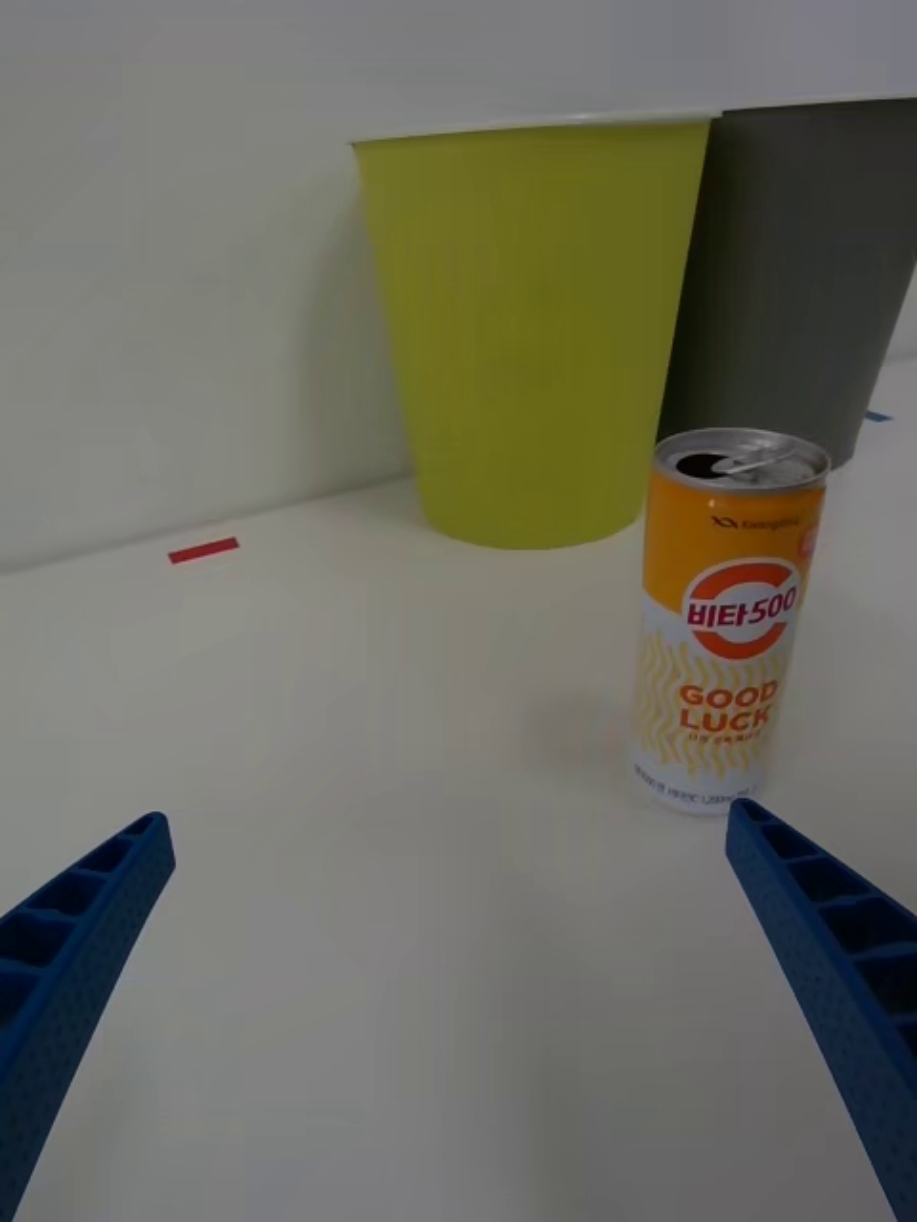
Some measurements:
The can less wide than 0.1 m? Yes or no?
Yes.
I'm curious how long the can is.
My estimate is 0.137 m.
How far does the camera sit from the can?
0.218 m, roughly.
